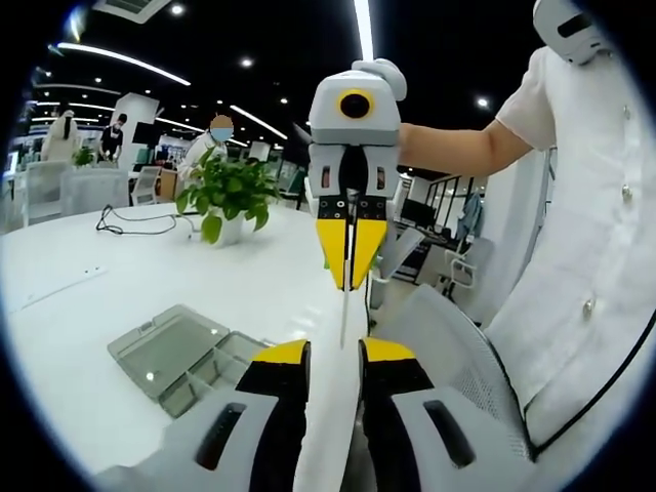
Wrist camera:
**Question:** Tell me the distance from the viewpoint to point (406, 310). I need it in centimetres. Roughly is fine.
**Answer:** 35 centimetres

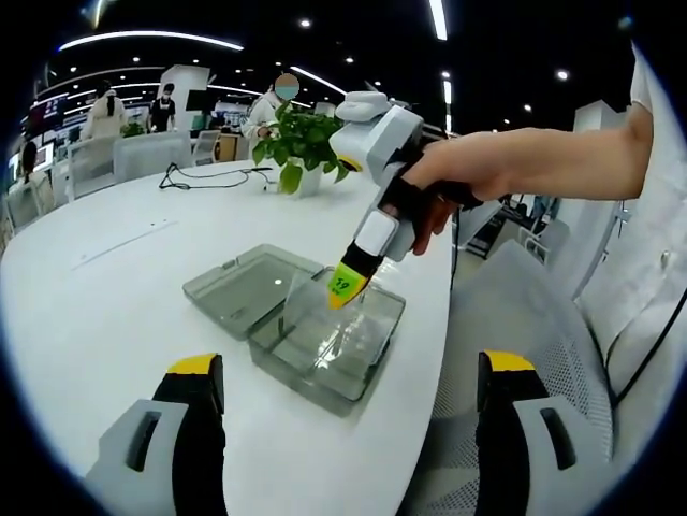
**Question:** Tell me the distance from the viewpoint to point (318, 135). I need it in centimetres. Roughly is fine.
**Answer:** 58 centimetres

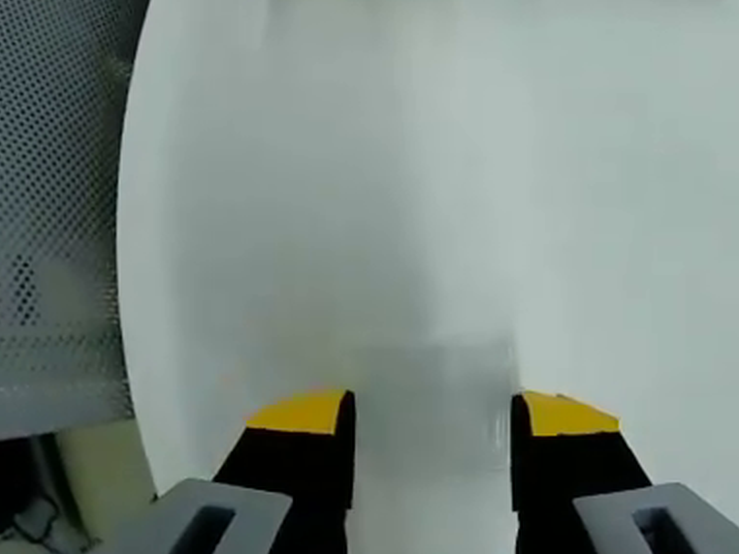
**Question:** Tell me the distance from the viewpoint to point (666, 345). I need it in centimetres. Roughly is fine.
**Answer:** 12 centimetres

